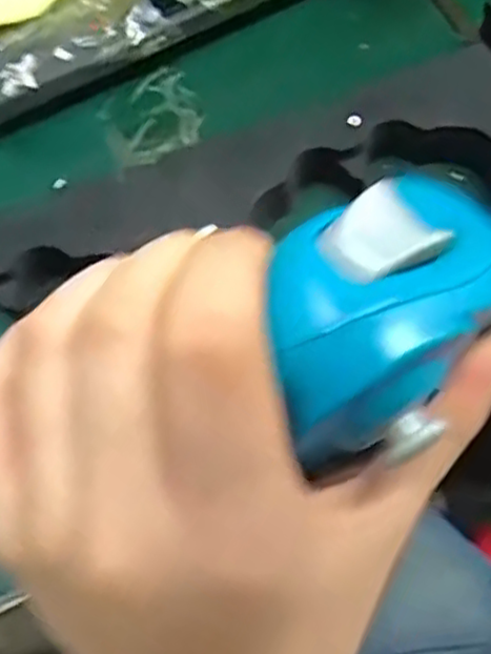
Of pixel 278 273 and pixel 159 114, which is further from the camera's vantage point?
pixel 159 114

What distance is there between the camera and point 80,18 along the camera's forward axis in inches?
17.54

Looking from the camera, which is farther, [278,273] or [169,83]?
[169,83]

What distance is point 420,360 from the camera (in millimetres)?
144

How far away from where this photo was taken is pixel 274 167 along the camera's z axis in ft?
1.311

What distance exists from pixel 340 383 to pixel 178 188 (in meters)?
0.264

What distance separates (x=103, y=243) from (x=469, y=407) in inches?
10.02

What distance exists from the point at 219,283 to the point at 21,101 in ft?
1.144

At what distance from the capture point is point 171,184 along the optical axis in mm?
387

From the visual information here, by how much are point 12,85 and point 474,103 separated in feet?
0.884

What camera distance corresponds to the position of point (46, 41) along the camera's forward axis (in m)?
0.440

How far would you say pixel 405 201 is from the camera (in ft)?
0.512

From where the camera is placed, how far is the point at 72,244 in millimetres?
385

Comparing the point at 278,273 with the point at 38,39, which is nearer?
the point at 278,273

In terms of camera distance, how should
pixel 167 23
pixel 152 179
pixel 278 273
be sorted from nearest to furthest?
1. pixel 278 273
2. pixel 152 179
3. pixel 167 23

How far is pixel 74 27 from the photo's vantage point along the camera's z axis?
0.443 metres

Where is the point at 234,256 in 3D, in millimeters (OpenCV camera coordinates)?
(-2, -14, 138)

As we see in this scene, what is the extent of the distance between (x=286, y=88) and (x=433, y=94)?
94 mm

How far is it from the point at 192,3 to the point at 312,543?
0.379 meters

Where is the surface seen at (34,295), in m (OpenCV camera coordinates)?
(-0.111, -0.017, 0.392)

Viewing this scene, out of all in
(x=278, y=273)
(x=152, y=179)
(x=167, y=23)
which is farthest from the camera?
(x=167, y=23)

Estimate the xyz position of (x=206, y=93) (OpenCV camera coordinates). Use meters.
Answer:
(-0.024, -0.146, 0.454)

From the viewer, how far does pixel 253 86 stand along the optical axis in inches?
17.79
